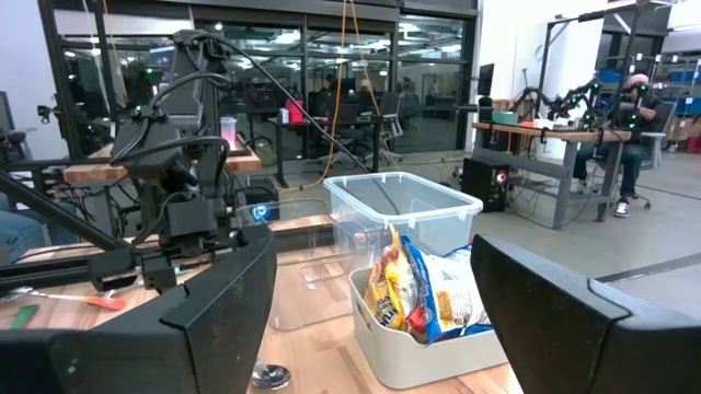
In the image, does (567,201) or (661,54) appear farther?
(661,54)

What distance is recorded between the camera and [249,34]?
4.581m

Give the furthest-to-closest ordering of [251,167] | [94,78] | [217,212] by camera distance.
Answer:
[94,78], [251,167], [217,212]

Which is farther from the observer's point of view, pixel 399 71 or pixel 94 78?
pixel 399 71

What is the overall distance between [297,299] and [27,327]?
1.185 ft

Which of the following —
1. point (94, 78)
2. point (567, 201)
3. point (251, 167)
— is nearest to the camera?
point (251, 167)

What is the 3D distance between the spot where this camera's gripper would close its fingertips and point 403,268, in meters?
0.321

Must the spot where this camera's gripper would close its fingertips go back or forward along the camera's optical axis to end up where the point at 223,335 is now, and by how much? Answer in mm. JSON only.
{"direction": "back", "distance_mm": 39}

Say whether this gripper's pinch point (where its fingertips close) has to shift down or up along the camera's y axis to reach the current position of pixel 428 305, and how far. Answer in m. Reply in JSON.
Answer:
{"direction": "down", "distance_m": 0.100}

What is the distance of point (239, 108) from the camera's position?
4523 mm

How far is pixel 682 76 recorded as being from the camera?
4759mm

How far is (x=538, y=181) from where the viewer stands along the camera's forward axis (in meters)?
3.654

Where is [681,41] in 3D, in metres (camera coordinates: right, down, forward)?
(4.483, -2.054, 4.752)

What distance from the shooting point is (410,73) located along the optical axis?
5.464 metres

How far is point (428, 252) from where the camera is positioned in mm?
505

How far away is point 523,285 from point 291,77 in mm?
5046

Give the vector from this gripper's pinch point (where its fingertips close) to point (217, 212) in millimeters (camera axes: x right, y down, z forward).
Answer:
(-147, 1, 261)

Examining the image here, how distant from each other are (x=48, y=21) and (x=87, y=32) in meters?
3.213

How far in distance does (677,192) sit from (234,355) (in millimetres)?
5719

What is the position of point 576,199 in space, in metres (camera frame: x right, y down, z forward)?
(2.046, 0.052, 3.171)

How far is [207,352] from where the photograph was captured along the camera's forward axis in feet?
0.211

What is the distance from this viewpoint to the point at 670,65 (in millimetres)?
4824

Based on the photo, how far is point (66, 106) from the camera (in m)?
1.459

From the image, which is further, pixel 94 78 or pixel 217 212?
pixel 94 78

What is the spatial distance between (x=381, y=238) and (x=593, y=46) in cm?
512.0

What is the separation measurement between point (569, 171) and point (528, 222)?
56.4cm

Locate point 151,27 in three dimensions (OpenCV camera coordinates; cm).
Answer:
(-234.0, -197.5, 419.8)
